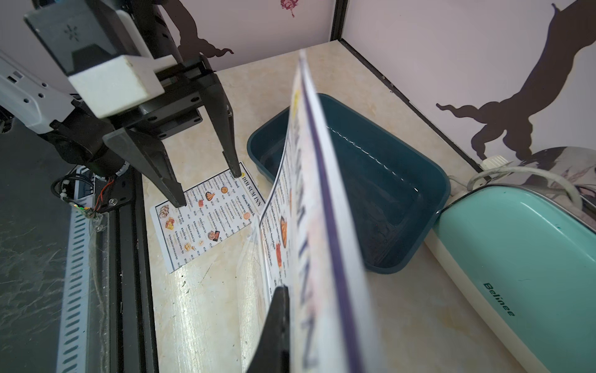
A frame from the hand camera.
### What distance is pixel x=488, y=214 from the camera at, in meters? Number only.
0.280

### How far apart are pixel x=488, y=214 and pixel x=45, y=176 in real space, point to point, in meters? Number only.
0.839

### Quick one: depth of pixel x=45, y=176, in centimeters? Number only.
46.7

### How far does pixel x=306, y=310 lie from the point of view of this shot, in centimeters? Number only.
7.3

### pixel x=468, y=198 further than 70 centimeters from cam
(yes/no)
No.

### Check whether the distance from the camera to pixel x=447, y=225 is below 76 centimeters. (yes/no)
Yes.

